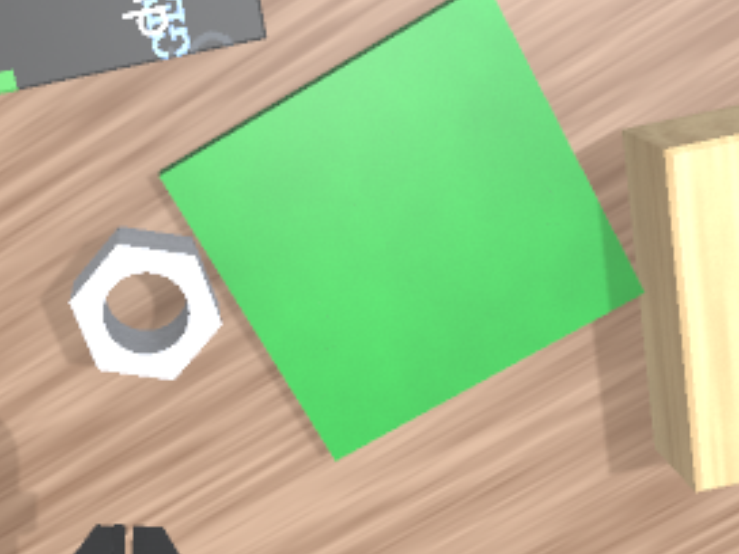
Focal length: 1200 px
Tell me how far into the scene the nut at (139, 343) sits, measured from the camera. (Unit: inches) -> 11.5 in
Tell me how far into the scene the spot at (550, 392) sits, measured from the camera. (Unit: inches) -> 12.8 in
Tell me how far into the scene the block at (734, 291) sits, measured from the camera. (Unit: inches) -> 11.6 in
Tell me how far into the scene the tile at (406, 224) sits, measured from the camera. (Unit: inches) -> 11.7 in
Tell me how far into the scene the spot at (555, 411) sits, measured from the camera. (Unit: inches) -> 12.9 in
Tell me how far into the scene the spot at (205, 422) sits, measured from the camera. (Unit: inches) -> 12.3 in
